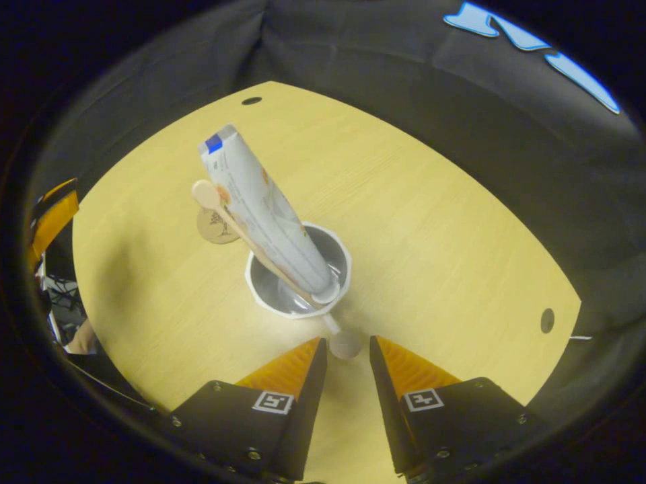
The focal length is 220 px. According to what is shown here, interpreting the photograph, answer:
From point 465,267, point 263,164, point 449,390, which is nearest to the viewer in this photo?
point 449,390

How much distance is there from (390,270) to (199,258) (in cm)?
25.6

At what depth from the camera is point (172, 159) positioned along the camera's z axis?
373mm

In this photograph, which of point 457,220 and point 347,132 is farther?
point 347,132

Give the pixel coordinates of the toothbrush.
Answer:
[233,225]

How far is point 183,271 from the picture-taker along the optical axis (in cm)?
25.8

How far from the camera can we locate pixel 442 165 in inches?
14.63

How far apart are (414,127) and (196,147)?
501mm

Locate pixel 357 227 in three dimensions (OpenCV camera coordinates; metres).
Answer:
(0.047, -0.023, 0.296)

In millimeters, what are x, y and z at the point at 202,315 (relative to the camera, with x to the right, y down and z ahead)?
(-151, 98, 231)

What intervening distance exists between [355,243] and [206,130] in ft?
1.540

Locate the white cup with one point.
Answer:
(271,290)

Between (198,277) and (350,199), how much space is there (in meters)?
0.244

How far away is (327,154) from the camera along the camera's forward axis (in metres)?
0.361

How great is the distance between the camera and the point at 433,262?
11.13 inches

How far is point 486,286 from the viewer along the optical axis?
261mm

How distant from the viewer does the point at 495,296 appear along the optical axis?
0.250 m

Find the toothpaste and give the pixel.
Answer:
[267,208]

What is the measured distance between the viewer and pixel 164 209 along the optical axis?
0.309 metres

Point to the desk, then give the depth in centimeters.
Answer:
[442,228], 30.8 centimeters

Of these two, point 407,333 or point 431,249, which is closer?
point 407,333
